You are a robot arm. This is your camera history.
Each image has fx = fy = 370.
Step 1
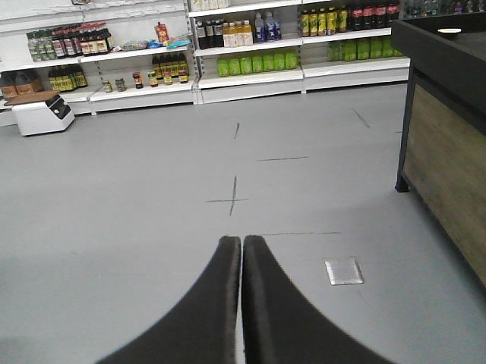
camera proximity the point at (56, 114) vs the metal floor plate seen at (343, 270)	The metal floor plate seen at (343, 270).
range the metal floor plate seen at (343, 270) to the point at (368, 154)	0.95 meters.
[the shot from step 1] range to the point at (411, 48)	1.33 meters.
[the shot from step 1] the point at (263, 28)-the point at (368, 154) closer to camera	The point at (368, 154).
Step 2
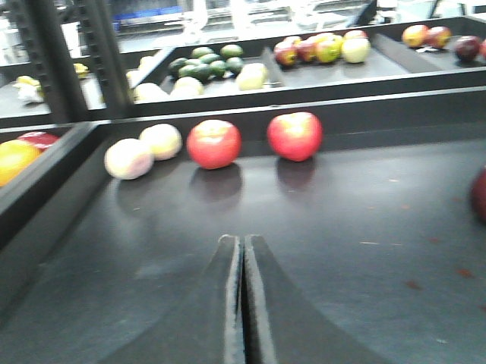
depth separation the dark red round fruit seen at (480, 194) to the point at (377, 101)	0.29 meters.
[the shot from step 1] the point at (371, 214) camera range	1.66 meters.
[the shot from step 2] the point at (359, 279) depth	0.44 meters.
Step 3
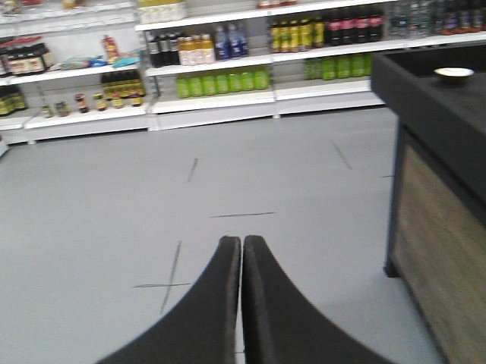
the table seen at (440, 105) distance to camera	0.70 meters.
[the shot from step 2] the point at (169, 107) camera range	0.92 meters.
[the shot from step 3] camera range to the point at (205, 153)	2.39 meters.
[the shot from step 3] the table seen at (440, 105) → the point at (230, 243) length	0.72 meters.
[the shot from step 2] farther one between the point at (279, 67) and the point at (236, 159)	The point at (279, 67).
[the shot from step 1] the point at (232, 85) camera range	3.23 meters.
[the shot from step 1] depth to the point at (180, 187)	2.05 meters.
